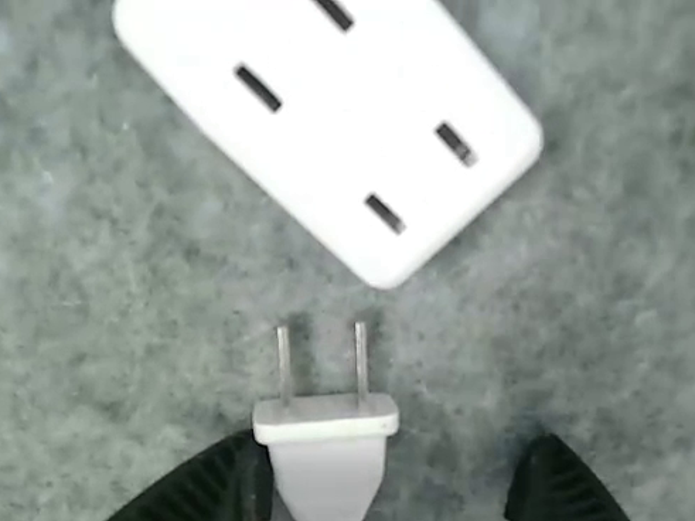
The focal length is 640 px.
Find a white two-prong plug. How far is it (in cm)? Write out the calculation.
Pixel: (323, 441)
Edges: (277, 481), (385, 444)
Size in the image = √((385 − 277)² + (481 − 444)²) = 114 px
Actual size ≈ 1.9 cm
Distance = focal length × actual size / size in the image = 640 × 1.9 / 114 = 10.7 cm
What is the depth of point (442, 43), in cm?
7.6
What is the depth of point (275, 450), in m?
0.107
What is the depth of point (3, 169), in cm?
9.6
